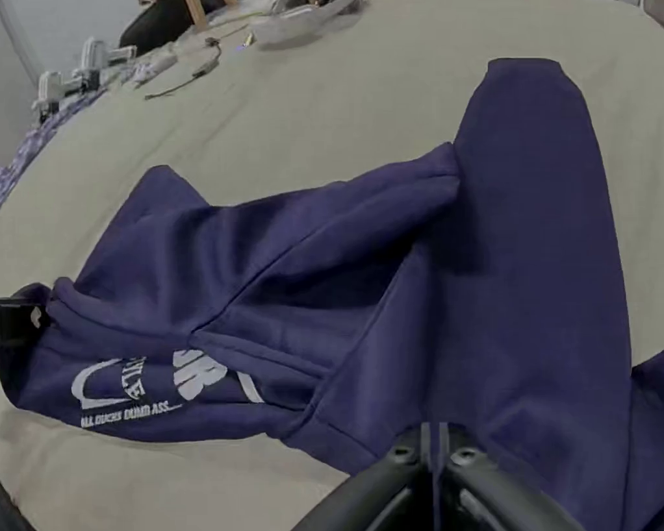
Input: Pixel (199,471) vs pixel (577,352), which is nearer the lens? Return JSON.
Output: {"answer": "pixel (577,352)"}
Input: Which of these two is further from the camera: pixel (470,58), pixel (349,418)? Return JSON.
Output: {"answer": "pixel (470,58)"}
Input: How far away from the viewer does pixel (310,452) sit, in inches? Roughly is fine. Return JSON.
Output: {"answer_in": 8}
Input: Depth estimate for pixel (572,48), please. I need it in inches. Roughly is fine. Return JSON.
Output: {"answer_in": 16}
